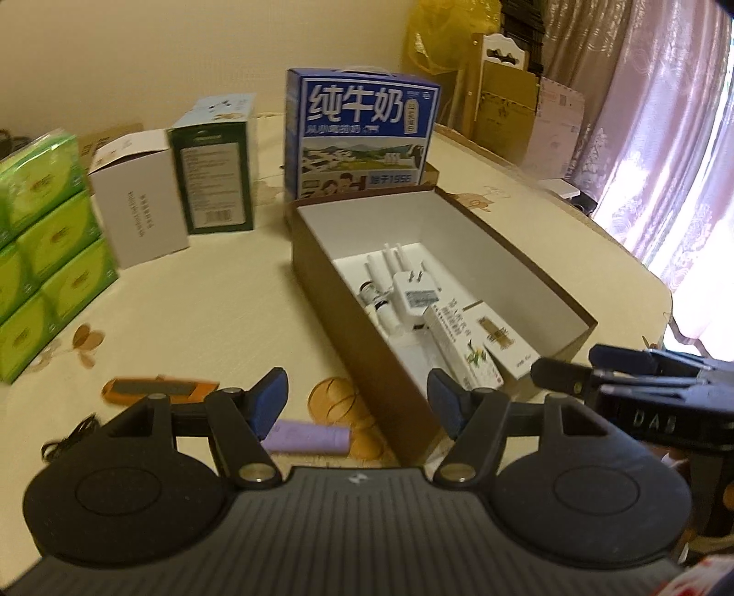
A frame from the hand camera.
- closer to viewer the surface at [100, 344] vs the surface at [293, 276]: the surface at [100, 344]
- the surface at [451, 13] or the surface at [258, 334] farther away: the surface at [451, 13]
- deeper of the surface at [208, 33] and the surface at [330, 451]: the surface at [208, 33]
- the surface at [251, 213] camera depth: 565 millimetres
